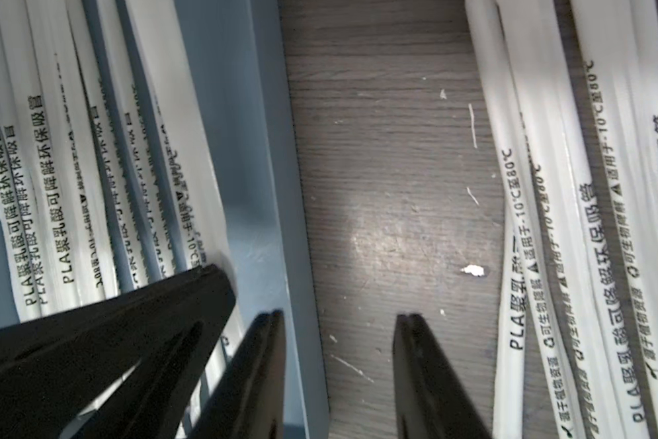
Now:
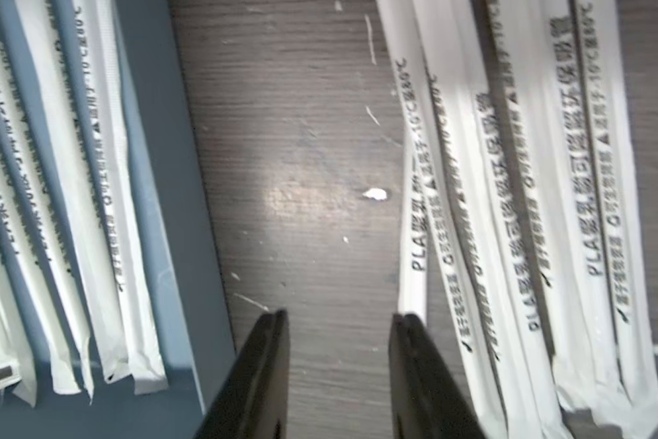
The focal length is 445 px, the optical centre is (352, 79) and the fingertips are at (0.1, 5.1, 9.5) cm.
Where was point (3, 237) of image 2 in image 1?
[128, 286]
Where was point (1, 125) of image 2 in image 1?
[138, 188]
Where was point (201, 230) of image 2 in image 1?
[305, 293]
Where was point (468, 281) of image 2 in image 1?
[568, 365]
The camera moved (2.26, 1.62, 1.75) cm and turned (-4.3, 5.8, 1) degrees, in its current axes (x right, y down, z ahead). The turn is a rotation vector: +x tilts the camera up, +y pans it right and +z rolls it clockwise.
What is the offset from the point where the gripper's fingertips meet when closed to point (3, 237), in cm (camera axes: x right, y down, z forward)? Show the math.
Same point in image 1: (128, 286)
Lens distortion: small
Corrected for the turn = (128, 286) rotated by (4.3, -5.8, -1) degrees = (80, 261)
Shift in x = 80 - 3 = 77 px
Pixels from centre = 80 - 352 = -272 px
Depth = (focal length * move right - pixels from centre * move ahead) / shift = (445 * 2.26 - (-272) * 1.75) / 77 = (1005.7 - (-476)) / 77 = 1481.7 / 77 = 19.2 cm
Right of the camera ~ -15.0 cm
Down from the camera ~ 6.3 cm
From the fingertips = (right, down, depth) - fingertips = (-15.0, 6.3, 19.2) - (0.1, 5.1, 9.5) = (-15.1, 1.2, 9.7) cm
Would the fingertips close on that exact spot? no
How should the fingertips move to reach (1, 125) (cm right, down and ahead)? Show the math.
Same point in image 1: (138, 188)
Lens distortion: small
Corrected for the turn = (138, 188) rotated by (4.3, -5.8, -1) degrees = (85, 162)
Shift in x = 85 - 1 = 84 px
Pixels from centre = 85 - 352 = -267 px
Depth = (focal length * move right - pixels from centre * move ahead) / shift = (445 * 2.26 - (-267) * 1.75) / 84 = (1005.7 - (-467.25)) / 84 = 1472.95 / 84 = 17.5 cm
Right of the camera = (x - centre x) * depth / focal length = (1 - 352) * 17.5 / 445 = -13.8 cm
Down from the camera = (y - centre y) * depth / focal length = (125 - 79) * 17.5 / 445 = 1.8 cm
From the fingertips = (right, down, depth) - fingertips = (-13.8, 1.8, 17.5) - (0.1, 5.1, 9.5) = (-13.9, -3.3, 8.0) cm
Would the fingertips close on that exact spot? no
